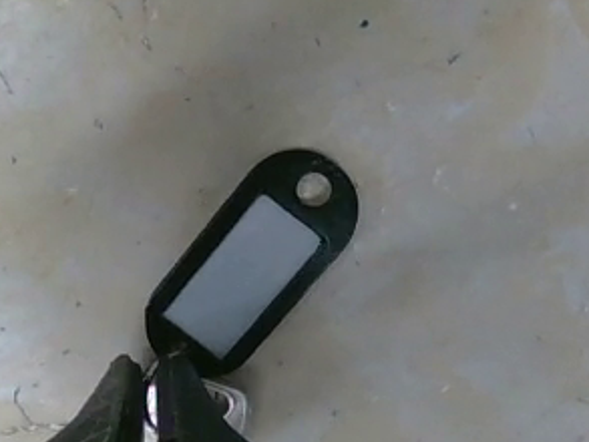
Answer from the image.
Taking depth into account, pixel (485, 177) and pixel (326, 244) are 3.0 centimetres apart.
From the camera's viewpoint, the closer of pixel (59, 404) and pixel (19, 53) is pixel (19, 53).
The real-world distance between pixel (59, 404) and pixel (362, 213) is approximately 7.0 centimetres.
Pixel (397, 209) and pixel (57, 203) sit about 6.1 centimetres from each other.
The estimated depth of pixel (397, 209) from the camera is 14.7 centimetres.
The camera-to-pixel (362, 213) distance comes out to 14.7 centimetres.
